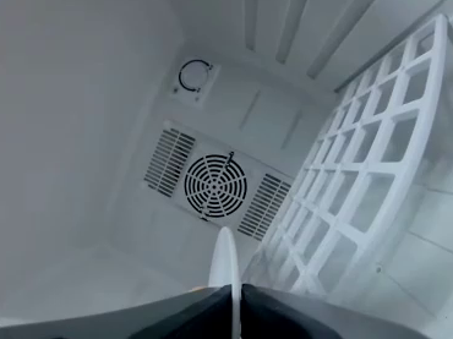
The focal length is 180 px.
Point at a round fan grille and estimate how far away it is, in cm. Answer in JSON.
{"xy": [214, 182], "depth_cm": 22.9}
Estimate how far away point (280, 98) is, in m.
0.216
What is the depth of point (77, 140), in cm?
14.5
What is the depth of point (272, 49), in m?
0.171
